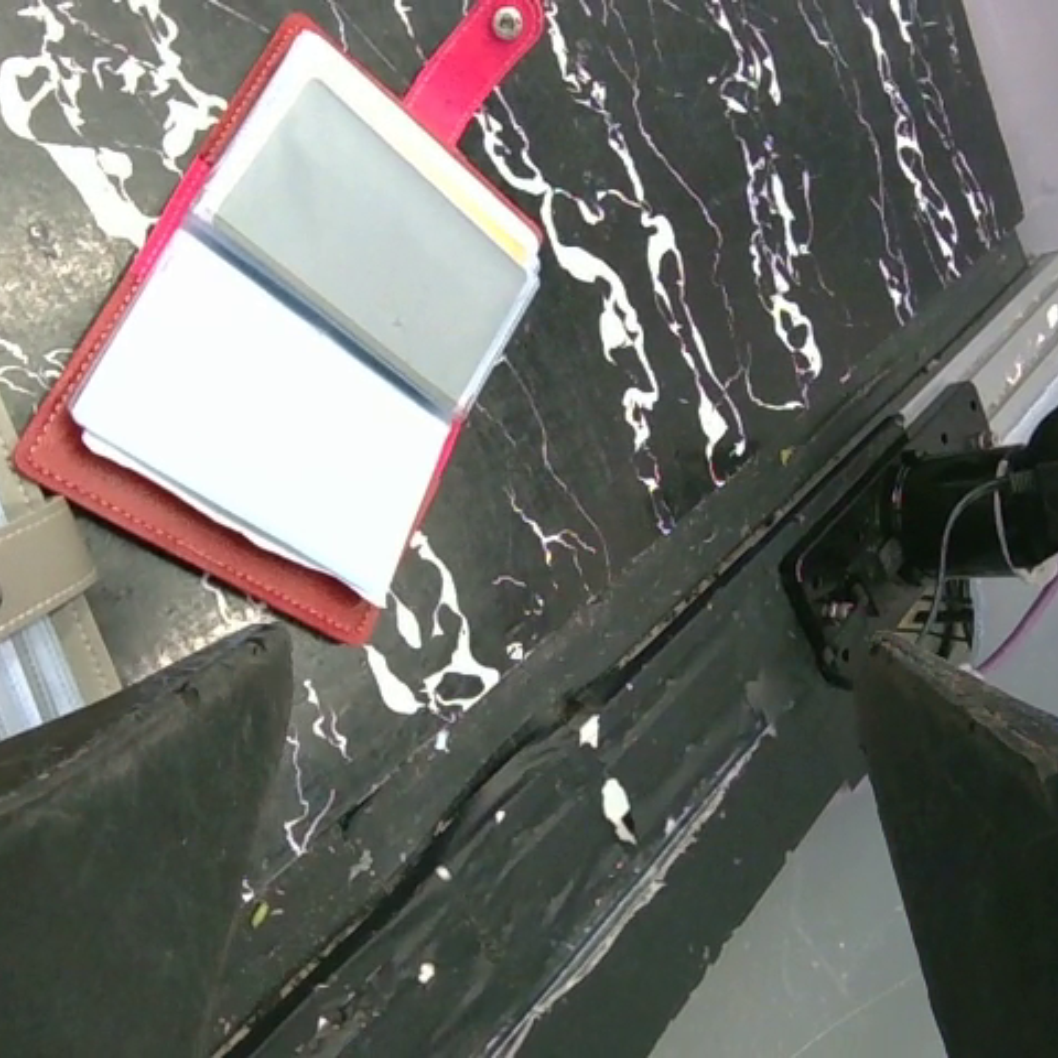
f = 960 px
The span of the grey card near (338, 219) along its longest direction is 0.085 m.
The estimated depth of the grey card near (338, 219) from the camera is 0.265 m.
